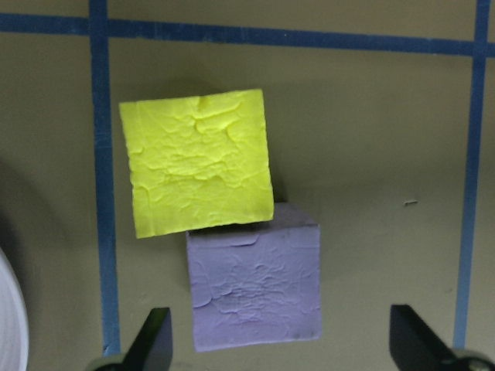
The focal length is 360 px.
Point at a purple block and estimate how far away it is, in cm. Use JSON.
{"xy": [255, 272], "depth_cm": 16.6}
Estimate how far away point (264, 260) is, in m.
0.166
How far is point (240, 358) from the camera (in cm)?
23.2
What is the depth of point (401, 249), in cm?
24.2
